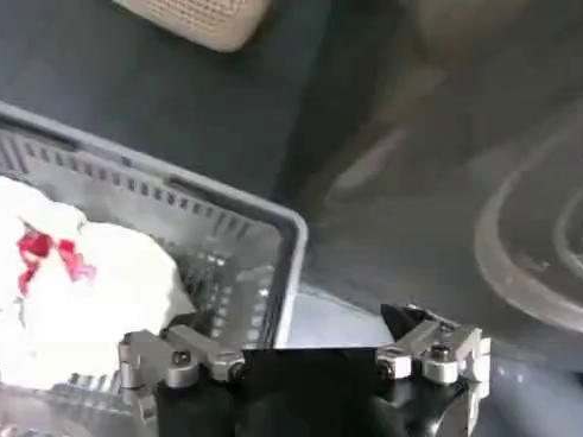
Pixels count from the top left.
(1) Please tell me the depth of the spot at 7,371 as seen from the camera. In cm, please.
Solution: 49.9 cm
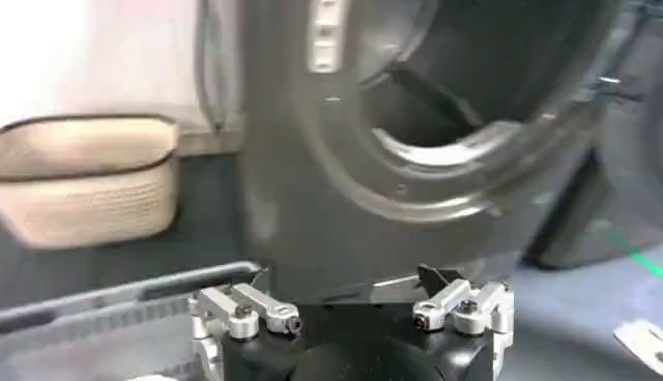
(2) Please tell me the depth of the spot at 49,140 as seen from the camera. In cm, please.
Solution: 91.3 cm
